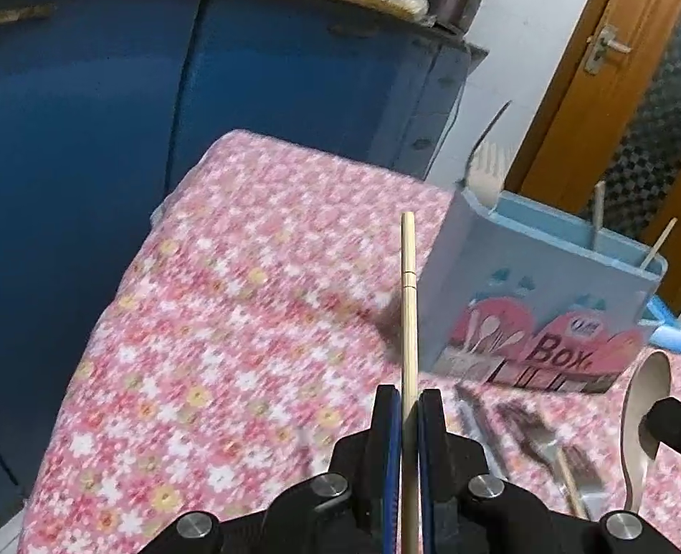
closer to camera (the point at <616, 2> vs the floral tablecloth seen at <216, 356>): floral tablecloth seen at <216, 356>
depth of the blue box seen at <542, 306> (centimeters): 25
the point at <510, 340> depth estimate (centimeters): 26
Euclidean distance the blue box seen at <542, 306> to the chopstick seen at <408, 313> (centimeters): 15
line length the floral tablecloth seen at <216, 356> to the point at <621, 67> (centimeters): 144
